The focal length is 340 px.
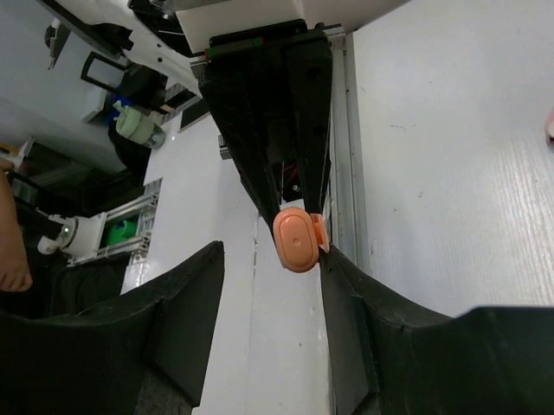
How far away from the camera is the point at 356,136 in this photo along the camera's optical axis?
1.906 feet

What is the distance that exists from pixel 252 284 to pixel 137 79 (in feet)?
4.695

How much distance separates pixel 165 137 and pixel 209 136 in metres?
0.223

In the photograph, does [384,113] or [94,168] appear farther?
[94,168]

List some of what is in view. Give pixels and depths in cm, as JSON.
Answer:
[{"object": "cap", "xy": [296, 239], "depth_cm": 12.5}]

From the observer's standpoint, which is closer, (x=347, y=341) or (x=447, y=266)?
(x=347, y=341)

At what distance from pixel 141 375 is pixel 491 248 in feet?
1.398

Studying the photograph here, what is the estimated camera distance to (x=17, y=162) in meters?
2.339

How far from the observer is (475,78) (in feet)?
1.590

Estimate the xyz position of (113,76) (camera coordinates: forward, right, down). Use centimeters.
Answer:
(183.2, -92.9, -70.1)

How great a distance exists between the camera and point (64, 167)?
264.2 centimetres

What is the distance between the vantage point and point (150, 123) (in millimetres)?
956

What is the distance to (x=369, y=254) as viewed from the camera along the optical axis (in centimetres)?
48.6

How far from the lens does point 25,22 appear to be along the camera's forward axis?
220.2 cm

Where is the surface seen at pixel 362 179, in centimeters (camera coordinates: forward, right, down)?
(54.0, 12.3, -4.1)

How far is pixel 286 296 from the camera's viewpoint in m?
0.539

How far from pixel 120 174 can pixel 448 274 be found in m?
2.882

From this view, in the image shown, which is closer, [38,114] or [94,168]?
[38,114]
